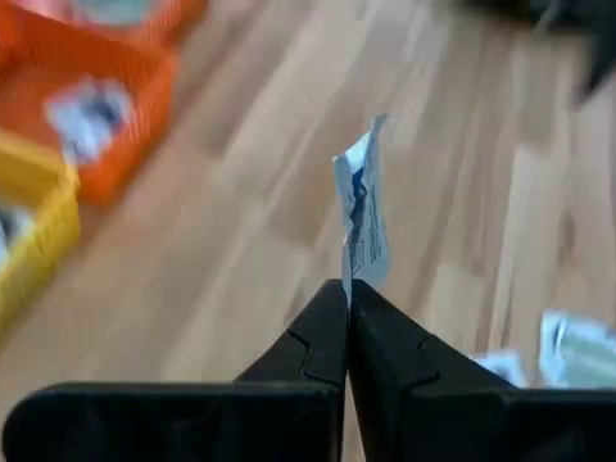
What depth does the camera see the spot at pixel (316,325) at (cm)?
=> about 7.9 cm
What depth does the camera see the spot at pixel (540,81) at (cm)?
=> about 41.9 cm
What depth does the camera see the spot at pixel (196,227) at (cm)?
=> about 28.8 cm
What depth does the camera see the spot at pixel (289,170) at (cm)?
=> about 32.3 cm
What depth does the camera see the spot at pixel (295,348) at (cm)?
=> about 6.9 cm
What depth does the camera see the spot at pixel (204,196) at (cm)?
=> about 30.1 cm
